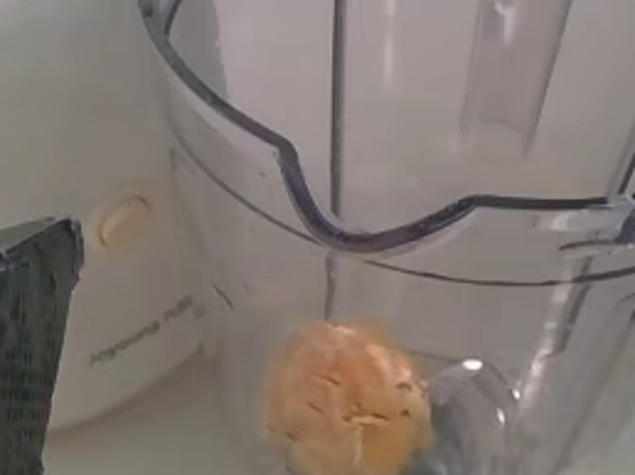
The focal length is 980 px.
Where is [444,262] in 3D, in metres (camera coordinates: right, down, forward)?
(0.018, 0.003, 0.140)

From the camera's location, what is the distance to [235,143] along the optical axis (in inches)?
5.71

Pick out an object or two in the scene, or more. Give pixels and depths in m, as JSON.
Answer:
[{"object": "orange segment", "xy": [350, 412], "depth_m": 0.245}]

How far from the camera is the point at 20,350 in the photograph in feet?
0.276

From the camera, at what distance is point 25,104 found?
0.230 metres

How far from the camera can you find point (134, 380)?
297 mm

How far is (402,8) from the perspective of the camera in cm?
24.6

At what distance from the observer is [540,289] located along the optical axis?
0.481 feet

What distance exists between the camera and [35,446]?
0.088 metres

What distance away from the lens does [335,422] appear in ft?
0.820

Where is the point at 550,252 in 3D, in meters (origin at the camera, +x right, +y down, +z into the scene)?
(0.033, 0.002, 0.139)

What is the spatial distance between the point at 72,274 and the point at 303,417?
161 millimetres
